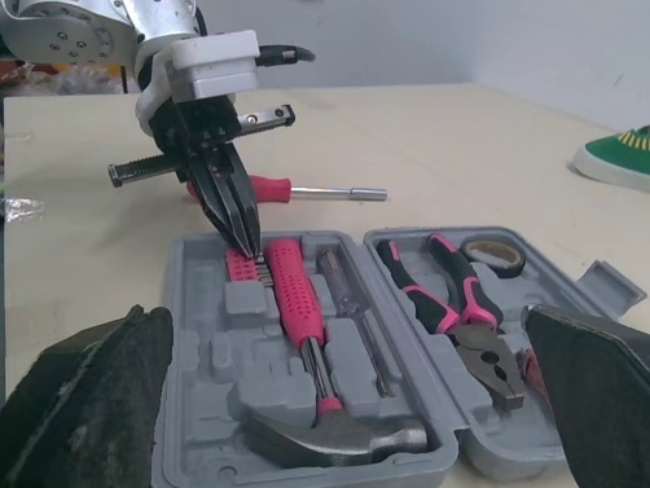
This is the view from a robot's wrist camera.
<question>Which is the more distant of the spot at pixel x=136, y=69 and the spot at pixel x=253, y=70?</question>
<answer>The spot at pixel x=136, y=69</answer>
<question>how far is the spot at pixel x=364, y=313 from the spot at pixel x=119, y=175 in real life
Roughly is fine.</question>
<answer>Around 182 millimetres</answer>
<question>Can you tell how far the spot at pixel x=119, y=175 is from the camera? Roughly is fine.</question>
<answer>Around 329 millimetres</answer>
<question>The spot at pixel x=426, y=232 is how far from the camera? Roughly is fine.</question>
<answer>Around 370 millimetres</answer>
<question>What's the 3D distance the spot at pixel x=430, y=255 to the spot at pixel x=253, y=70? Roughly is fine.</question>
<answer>Around 169 millimetres</answer>
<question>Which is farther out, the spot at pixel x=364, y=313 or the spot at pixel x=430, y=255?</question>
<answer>The spot at pixel x=430, y=255</answer>
